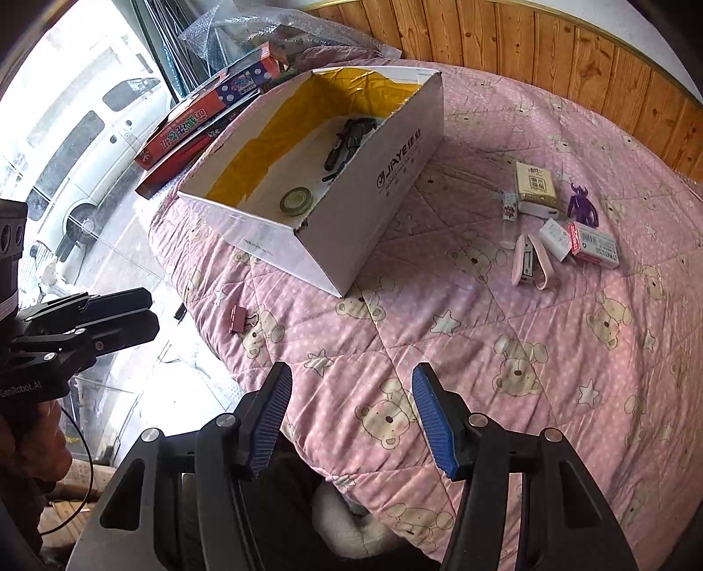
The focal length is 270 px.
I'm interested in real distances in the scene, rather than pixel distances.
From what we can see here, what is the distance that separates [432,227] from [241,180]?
0.905 ft

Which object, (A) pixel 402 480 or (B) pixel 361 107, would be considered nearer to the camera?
(A) pixel 402 480

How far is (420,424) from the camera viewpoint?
21.6cm

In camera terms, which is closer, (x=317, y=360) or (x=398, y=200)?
(x=317, y=360)

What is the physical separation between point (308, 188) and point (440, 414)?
0.361m

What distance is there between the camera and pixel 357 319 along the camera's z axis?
0.273 metres

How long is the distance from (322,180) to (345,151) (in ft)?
0.234

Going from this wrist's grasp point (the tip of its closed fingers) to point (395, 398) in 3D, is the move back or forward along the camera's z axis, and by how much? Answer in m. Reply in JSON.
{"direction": "forward", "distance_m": 0.103}

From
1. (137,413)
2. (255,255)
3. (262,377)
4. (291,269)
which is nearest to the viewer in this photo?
(262,377)

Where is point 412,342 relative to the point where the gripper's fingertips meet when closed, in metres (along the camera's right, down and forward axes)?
(0.057, 0.005, 0.121)

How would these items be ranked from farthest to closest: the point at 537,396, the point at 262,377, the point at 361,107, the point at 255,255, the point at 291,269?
the point at 361,107 > the point at 255,255 > the point at 291,269 > the point at 262,377 > the point at 537,396

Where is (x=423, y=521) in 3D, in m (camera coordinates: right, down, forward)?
(0.066, 0.202, 0.176)

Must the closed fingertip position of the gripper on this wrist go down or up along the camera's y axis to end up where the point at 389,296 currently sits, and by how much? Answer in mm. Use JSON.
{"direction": "up", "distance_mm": 38}

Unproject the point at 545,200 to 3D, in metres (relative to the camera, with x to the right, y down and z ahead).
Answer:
(0.225, -0.113, 0.241)

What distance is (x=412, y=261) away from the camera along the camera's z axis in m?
0.283

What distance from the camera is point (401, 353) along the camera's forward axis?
0.250 m

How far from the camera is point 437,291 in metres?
0.263

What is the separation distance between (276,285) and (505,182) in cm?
32.4

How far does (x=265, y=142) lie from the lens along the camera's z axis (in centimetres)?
34.9

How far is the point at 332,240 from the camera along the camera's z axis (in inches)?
8.62

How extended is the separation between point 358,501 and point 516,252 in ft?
0.982

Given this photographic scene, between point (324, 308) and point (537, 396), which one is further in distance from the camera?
point (324, 308)

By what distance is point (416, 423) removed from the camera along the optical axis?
0.712 feet

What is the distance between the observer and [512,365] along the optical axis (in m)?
0.215

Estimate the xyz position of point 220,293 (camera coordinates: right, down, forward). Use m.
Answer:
(-0.174, -0.006, 0.329)

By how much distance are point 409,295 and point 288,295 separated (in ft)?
0.446

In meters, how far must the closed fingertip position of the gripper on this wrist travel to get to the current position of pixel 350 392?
0.128
